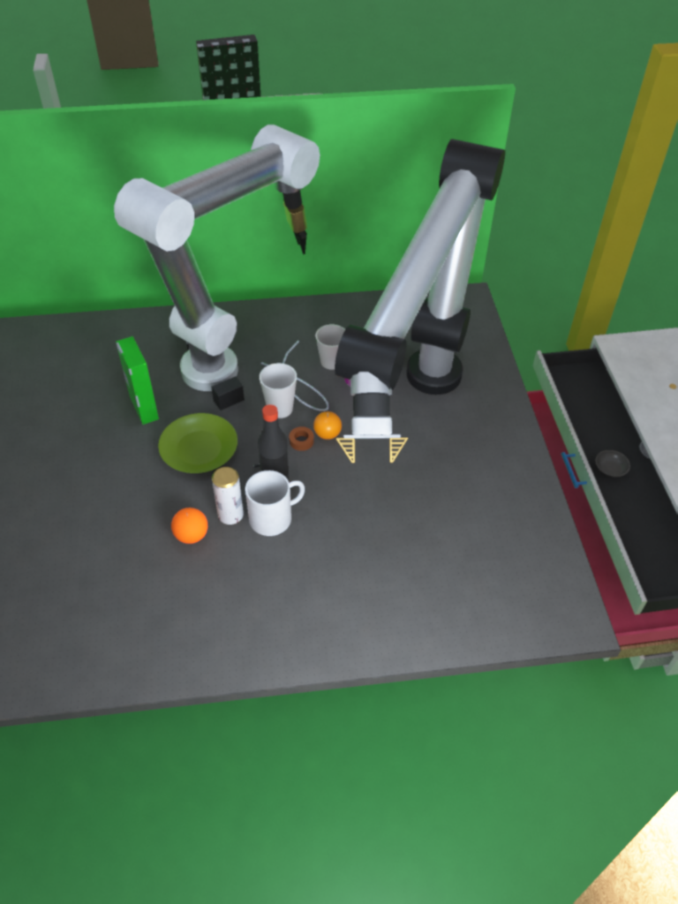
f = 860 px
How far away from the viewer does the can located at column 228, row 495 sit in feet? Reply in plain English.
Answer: It's about 5.7 feet away.
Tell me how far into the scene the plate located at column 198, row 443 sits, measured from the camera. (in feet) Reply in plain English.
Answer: About 6.4 feet from the camera.
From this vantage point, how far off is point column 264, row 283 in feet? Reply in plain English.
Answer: It's 7.6 feet away.
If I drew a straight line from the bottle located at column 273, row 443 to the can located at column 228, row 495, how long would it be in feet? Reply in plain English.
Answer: Roughly 0.5 feet.
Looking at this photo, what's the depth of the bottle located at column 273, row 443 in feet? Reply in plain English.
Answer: Depth: 5.7 feet.
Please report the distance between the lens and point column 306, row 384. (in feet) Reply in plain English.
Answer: That's 6.8 feet.
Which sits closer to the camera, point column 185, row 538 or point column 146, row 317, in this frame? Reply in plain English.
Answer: Point column 185, row 538 is the nearer one.
